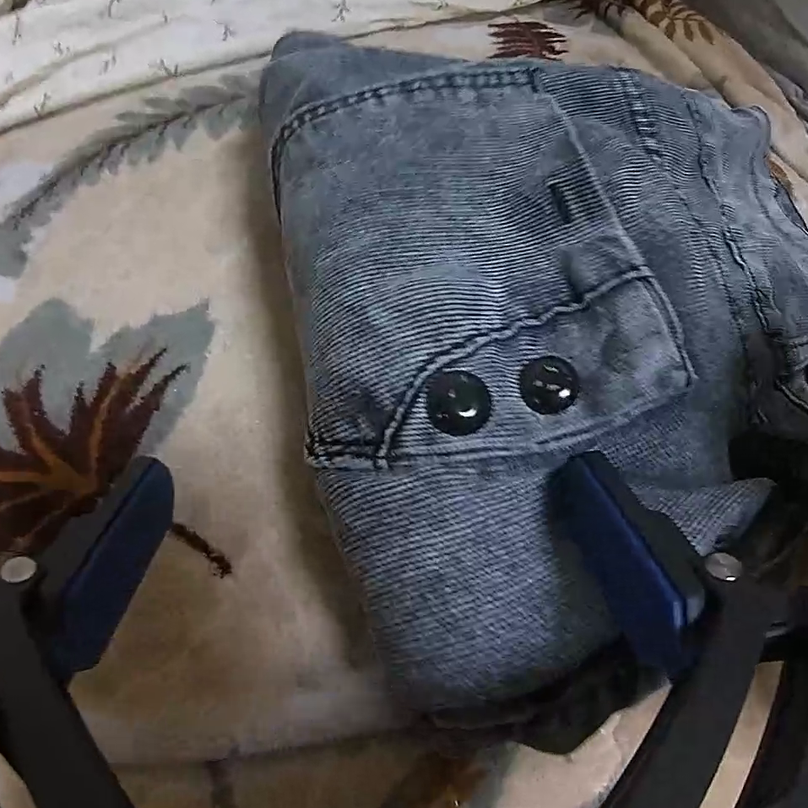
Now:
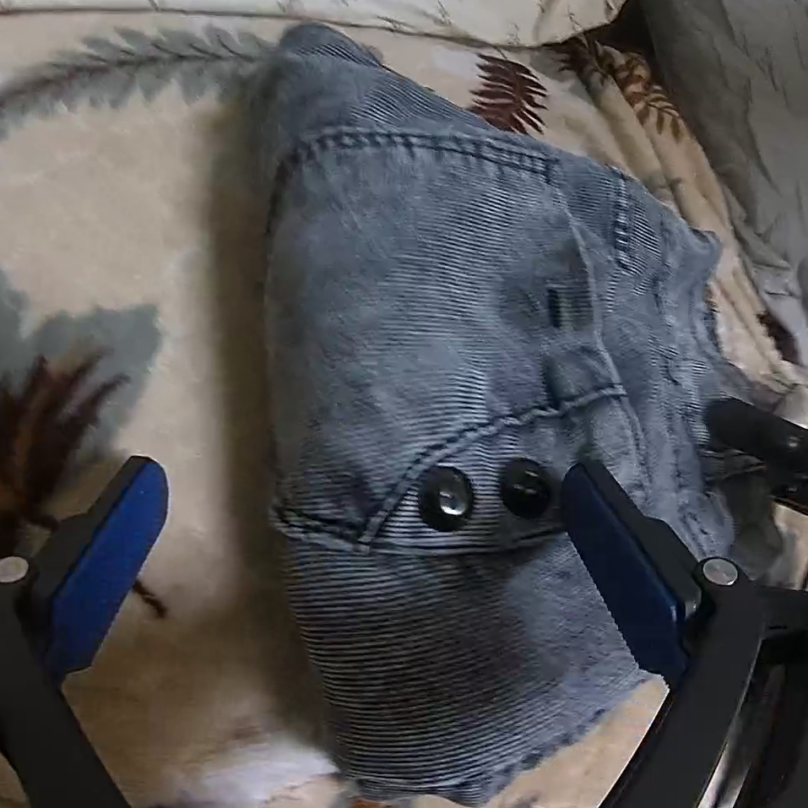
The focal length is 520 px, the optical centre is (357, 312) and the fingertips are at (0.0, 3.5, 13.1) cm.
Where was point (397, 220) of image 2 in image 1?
[373, 160]
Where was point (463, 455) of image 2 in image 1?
[474, 359]
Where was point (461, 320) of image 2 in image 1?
[460, 235]
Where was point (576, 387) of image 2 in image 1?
[596, 276]
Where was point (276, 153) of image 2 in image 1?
[270, 143]
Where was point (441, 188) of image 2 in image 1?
[416, 122]
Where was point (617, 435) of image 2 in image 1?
[644, 314]
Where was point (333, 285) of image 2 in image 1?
[322, 230]
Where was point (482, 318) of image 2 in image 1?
[485, 230]
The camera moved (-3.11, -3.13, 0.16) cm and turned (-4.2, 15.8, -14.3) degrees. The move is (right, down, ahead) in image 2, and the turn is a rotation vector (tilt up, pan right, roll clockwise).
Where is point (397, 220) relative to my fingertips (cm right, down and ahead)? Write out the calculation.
Match in image 1: (373, 160)
Lens distortion: small
Without the rotation = (373, 160) rotated by (4.2, -15.8, 14.3) degrees = (272, 105)
Parallax in x = 272 - 397 = -125 px
Pixels from centre = 272 - 357 = -85 px
Depth = (focal length * move right - pixels from centre * move ahead) / parallax = (520 * (-3.11) - (-85) * 0.16) / (-125) = (-1617.2 - (-13.6)) / (-125) = -1603.6 / (-125) = 12.8 cm
Right of the camera = (x - centre x) * depth / focal length = (397 - 357) * 12.8 / 520 = 1.0 cm
Down from the camera = (y - centre y) * depth / focal length = (220 - 312) * 12.8 / 520 = -2.3 cm
From the fingertips = (right, down, depth) - fingertips = (1.0, -2.3, 12.8) - (0.0, 3.5, 13.1) = (1.0, -5.8, -0.3) cm
Between the fingers? no
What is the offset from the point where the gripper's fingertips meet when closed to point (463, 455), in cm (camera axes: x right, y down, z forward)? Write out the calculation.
Match in image 1: (474, 359)
Lens distortion: small
Without the rotation = (474, 359) rotated by (4.2, -15.8, 14.3) degrees = (320, 329)
Parallax in x = 320 - 463 = -143 px
Pixels from centre = 320 - 357 = -37 px
Depth = (focal length * move right - pixels from centre * move ahead) / parallax = (520 * (-3.11) - (-37) * 0.16) / (-143) = (-1617.2 - (-5.92)) / (-143) = -1611.28 / (-143) = 11.3 cm
Right of the camera = (x - centre x) * depth / focal length = (463 - 357) * 11.3 / 520 = 2.3 cm
Down from the camera = (y - centre y) * depth / focal length = (455 - 312) * 11.3 / 520 = 3.1 cm
From the fingertips = (right, down, depth) - fingertips = (2.3, 3.1, 11.3) - (0.0, 3.5, 13.1) = (2.3, -0.4, -1.8) cm
Between the fingers? maybe
